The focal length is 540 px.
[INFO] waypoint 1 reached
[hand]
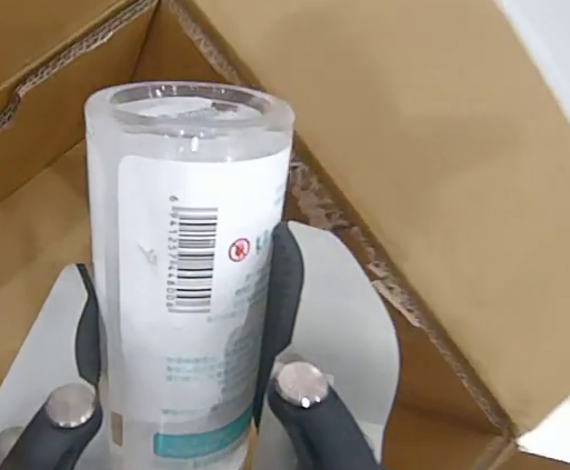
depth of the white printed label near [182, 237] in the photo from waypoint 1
10.0 centimetres
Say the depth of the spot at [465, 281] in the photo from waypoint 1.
28.9 centimetres
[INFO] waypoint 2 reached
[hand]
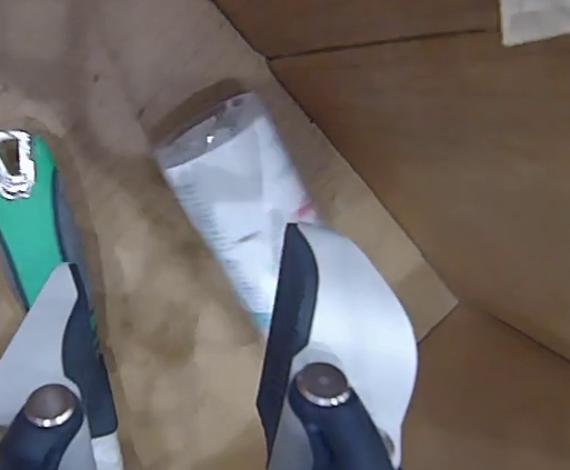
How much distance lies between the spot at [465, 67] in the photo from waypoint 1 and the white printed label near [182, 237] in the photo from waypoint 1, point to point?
22.9 centimetres
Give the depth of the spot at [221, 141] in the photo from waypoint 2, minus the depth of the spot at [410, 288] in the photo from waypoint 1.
-10.6 centimetres
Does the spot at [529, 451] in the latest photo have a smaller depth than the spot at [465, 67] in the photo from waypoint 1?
Yes
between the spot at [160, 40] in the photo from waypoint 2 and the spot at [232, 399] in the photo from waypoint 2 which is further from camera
The spot at [232, 399] in the photo from waypoint 2
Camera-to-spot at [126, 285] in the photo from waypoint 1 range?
10.5 centimetres
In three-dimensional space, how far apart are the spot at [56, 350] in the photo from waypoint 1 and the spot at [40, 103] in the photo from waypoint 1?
19.6 centimetres
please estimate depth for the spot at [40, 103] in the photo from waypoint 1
25.6 centimetres
